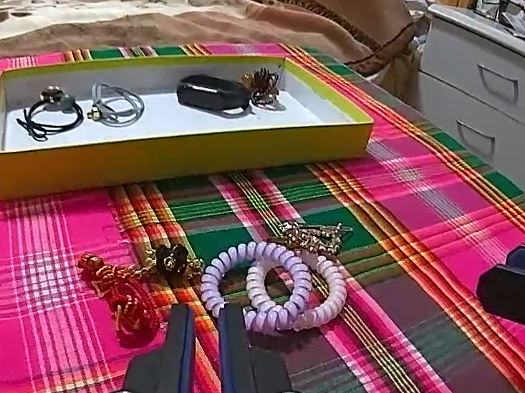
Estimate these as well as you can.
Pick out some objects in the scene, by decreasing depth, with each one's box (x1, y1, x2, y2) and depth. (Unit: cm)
1. black hair tie: [16, 86, 85, 141], 35.2 cm
2. white spiral hair tie: [246, 251, 347, 331], 20.0 cm
3. white spiral hair tie: [200, 241, 312, 334], 19.0 cm

